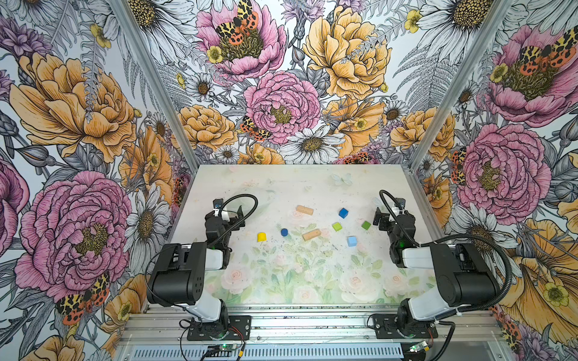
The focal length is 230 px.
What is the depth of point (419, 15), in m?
0.77
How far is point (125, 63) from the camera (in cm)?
74.7
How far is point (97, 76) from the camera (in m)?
0.64
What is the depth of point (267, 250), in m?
0.93
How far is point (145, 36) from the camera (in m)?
0.79
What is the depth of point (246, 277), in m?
0.86
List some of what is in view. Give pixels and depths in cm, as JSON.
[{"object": "yellow wooden block", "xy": [261, 236], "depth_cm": 96.0}, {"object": "dark green wooden cube", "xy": [366, 224], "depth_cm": 100.9}, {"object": "white vented cable duct", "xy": [140, 352], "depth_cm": 71.0}]
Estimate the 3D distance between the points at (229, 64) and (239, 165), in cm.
51.9
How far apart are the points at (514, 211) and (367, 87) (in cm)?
66.5
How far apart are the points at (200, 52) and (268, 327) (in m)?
1.00
